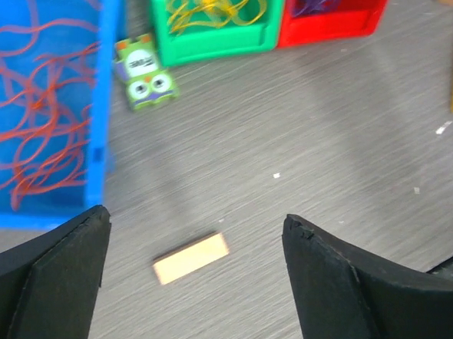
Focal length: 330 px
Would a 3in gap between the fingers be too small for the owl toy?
No.
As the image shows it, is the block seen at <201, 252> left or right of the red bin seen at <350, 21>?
left
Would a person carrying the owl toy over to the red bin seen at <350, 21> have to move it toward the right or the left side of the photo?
right
